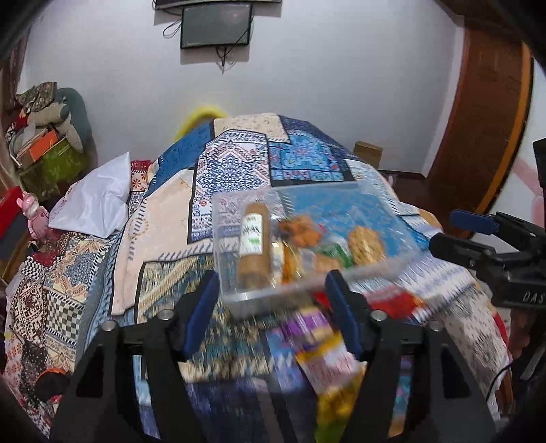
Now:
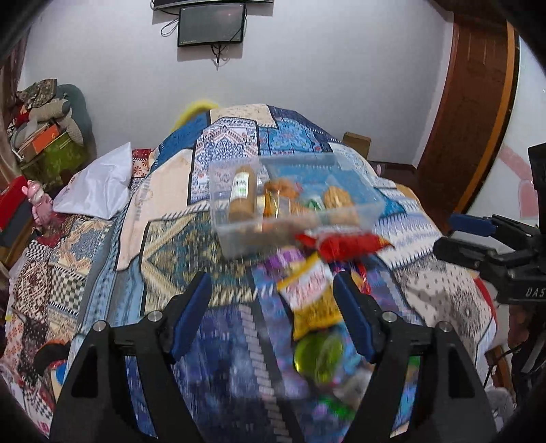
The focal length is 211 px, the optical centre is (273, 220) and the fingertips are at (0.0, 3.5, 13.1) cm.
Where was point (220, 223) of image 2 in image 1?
[228, 279]
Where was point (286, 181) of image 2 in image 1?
[306, 220]
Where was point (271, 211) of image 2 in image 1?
[291, 270]
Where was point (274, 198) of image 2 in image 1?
[294, 250]
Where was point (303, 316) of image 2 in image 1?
[329, 401]
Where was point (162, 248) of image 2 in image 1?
[159, 300]
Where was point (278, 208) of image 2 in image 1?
[300, 267]
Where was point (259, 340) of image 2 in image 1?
[277, 415]
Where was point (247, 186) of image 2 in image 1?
[261, 236]
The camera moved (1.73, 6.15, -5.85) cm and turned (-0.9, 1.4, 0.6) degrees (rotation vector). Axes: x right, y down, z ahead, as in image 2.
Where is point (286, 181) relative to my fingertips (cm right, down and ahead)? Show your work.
Same point in image 1: (306, 220)
Lens distortion: small
Corrected for the turn = (306, 220) rotated by (0.9, -1.4, -0.6) degrees = (301, 216)
Parallax in y = 216 - 181 = 35 px
Pixels from centre = 216 - 220 = -4 px
Depth = (focal length · move down - pixels from centre · move ahead) / parallax = (211 · 6.15 - (-4) · (-5.85)) / 35 = (1297.65 - 23.4) / 35 = 1274.25 / 35 = 36.4 cm
Right of the camera = (x - centre x) · depth / focal length = (286 - 273) · 36.4 / 211 = 2.2 cm
Down from the camera = (y - centre y) · depth / focal length = (181 - 220) · 36.4 / 211 = -6.7 cm
Offset = (right, down, depth) - fingertips = (2.2, -6.7, 36.4) - (0.0, 3.5, 13.1) = (2.2, -10.2, 23.3) cm
Between the fingers? no
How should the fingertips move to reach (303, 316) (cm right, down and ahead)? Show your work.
Same point in image 1: (329, 401)
Lens distortion: too large to triangulate
Depth by eye ≈ 18.7 cm
Right of the camera ≈ 2.9 cm
Down from the camera ≈ 9.3 cm
Offset = (right, down, depth) - fingertips = (2.9, 9.3, 18.7) - (0.0, 3.5, 13.1) = (2.9, 5.8, 5.6) cm
Between the fingers? no
